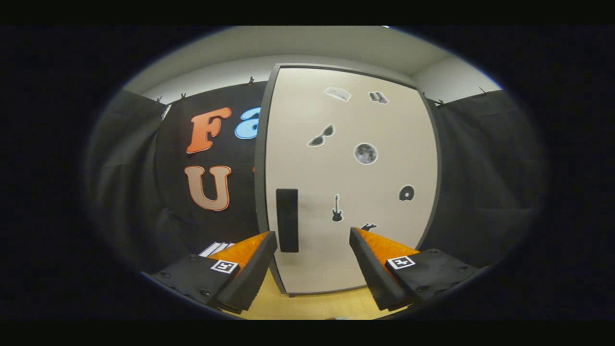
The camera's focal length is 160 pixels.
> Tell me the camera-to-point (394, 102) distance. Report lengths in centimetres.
27.3 centimeters
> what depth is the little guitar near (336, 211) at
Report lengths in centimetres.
26.7 centimeters
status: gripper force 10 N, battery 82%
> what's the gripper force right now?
the gripper force is 10 N.
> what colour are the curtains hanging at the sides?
the curtains are black.
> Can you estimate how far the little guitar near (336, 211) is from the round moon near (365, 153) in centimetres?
12.9 centimeters
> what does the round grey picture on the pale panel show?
a full moon
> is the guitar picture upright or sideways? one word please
upright
